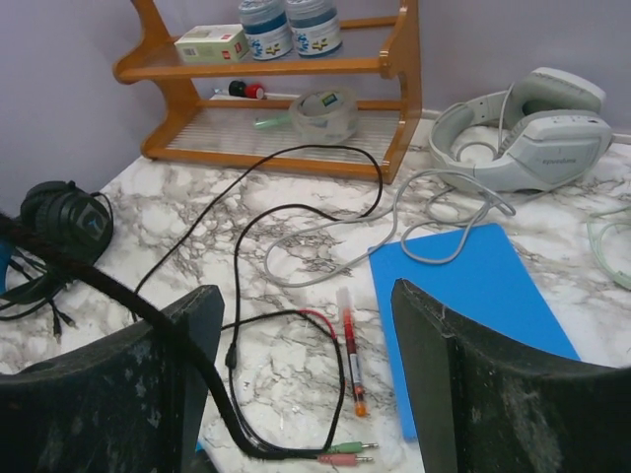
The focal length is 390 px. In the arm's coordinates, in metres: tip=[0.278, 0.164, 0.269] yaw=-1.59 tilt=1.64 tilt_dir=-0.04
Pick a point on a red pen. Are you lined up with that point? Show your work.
Red pen: at (342, 293)
Spot straight below the gripper: (379, 466)
Gap right in the picture ≈ -0.021 m
Gap up in the picture ≈ 0.181 m
Picture right, in the arm's axes = (cos(yaw), sin(yaw)) = (cos(-1.59), sin(-1.59)) = (-0.019, -1.000)
Picture up, in the arm's axes = (-sin(yaw), cos(yaw)) = (1.000, -0.019)
Move = gap right · picture right + gap up · picture up = -0.021 · (-0.019, -1.000) + 0.181 · (1.000, -0.019) = (0.181, 0.018) m
Target = tip + move = (0.278, 0.164) + (0.181, 0.018) = (0.459, 0.182) m
Distance to move = √(0.181² + 0.018²) = 0.182 m
Lined up (within 0.02 m)? 0.182 ≥ 0.02, so no
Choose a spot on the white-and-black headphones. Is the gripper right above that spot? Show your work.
White-and-black headphones: at (559, 137)
Spot straight below the gripper: (379, 466)
Gap right in the picture ≈ 0.244 m
Gap up in the picture ≈ 0.283 m
Picture right, in the arm's axes = (cos(yaw), sin(yaw)) = (cos(-1.59), sin(-1.59)) = (-0.019, -1.000)
Picture up, in the arm's axes = (-sin(yaw), cos(yaw)) = (1.000, -0.019)
Move = gap right · picture right + gap up · picture up = 0.244 · (-0.019, -1.000) + 0.283 · (1.000, -0.019) = (0.278, -0.249) m
Target = tip + move = (0.278, 0.164) + (0.278, -0.249) = (0.556, -0.085) m
Distance to move = √(0.278² + (-0.249)²) = 0.373 m
Lined up (within 0.02 m)? 0.373 ≥ 0.02, so no
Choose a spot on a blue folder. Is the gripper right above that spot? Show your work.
Blue folder: at (487, 285)
Spot straight below the gripper: (379, 466)
Gap right in the picture ≈ 0.134 m
Gap up in the picture ≈ 0.157 m
Picture right, in the arm's axes = (cos(yaw), sin(yaw)) = (cos(-1.59), sin(-1.59)) = (-0.019, -1.000)
Picture up, in the arm's axes = (-sin(yaw), cos(yaw)) = (1.000, -0.019)
Move = gap right · picture right + gap up · picture up = 0.134 · (-0.019, -1.000) + 0.157 · (1.000, -0.019) = (0.154, -0.137) m
Target = tip + move = (0.278, 0.164) + (0.154, -0.137) = (0.432, 0.027) m
Distance to move = √(0.154² + (-0.137)²) = 0.206 m
Lined up (within 0.02 m)? 0.206 ≥ 0.02, so no
